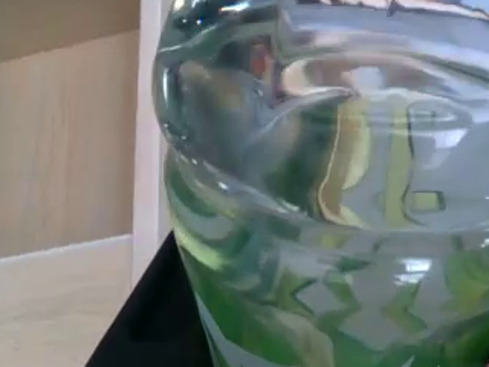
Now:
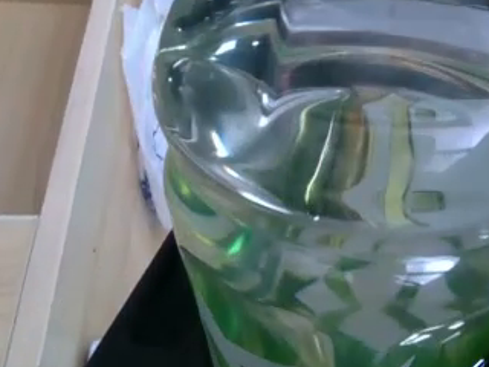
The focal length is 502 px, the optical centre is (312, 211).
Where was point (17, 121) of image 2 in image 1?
[111, 151]
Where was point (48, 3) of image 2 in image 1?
[115, 36]
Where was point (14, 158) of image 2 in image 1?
[115, 185]
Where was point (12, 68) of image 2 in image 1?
[97, 103]
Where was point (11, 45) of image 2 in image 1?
[92, 82]
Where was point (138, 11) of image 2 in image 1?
hidden
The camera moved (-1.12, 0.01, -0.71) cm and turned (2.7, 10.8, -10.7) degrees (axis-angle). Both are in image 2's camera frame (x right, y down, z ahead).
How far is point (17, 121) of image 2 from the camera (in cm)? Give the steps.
Match in image 1: (111, 151)
Lens distortion: small
With the camera's turn undone = (111, 151) rotated by (-2.7, -10.8, 10.7) degrees = (8, 121)
Parallax in x = 8 - 17 = -9 px, too small to triangulate
Depth ≈ 100.2 cm
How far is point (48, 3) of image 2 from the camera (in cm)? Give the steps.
Match in image 1: (115, 36)
Lens distortion: small
With the camera's turn undone = (115, 36) rotated by (-2.7, -10.8, 10.7) degrees = (39, 2)
Parallax in x = 39 - 48 = -9 px, too small to triangulate
Depth ≈ 109.6 cm
